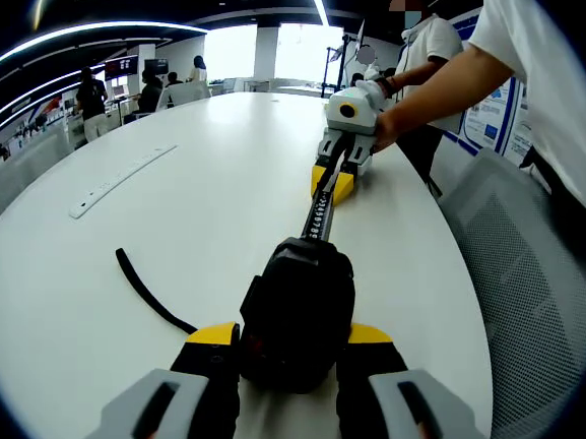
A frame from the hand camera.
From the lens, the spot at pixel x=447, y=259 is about 22 cm away.
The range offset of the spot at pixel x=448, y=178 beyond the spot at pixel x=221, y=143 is 133 cm.
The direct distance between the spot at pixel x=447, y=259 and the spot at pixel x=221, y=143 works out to 50 cm.
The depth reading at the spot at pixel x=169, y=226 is 23 cm.
